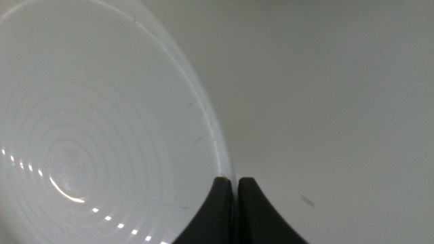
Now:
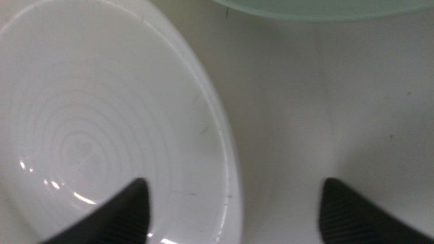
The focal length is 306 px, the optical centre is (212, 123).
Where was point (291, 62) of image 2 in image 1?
[250, 10]
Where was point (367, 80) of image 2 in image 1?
[291, 18]
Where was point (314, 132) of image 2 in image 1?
[264, 52]
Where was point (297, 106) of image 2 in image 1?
[254, 37]
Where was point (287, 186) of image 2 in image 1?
[250, 88]
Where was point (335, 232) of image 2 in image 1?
on the gripper
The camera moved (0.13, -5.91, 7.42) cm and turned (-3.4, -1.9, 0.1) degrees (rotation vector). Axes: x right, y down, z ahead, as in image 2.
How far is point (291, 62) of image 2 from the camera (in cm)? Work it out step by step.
Match in image 1: (250, 10)
Lens distortion: small
Without the rotation = (250, 10) rotated by (3.4, 1.9, -0.1) degrees = (261, -12)
Shift in y = -12 - 62 = -74 px
Pixels from centre = -12 - 123 = -135 px
Depth = (focal length * move down - pixels from centre * move ahead) / shift = (306 * (-5.91) - (-135) * 7.42) / (-74) = (-1808.46 - (-1001.7)) / (-74) = -806.76 / (-74) = 10.9 cm
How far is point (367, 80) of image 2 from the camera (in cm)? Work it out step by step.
Match in image 1: (291, 18)
Lens distortion: small
Without the rotation = (291, 18) rotated by (3.4, 1.9, -0.1) degrees = (304, -4)
Shift in y = -4 - 80 = -84 px
Pixels from centre = -4 - 123 = -127 px
Depth = (focal length * move down - pixels from centre * move ahead) / shift = (306 * (-5.91) - (-127) * 7.42) / (-84) = (-1808.46 - (-942.34)) / (-84) = -866.12 / (-84) = 10.3 cm
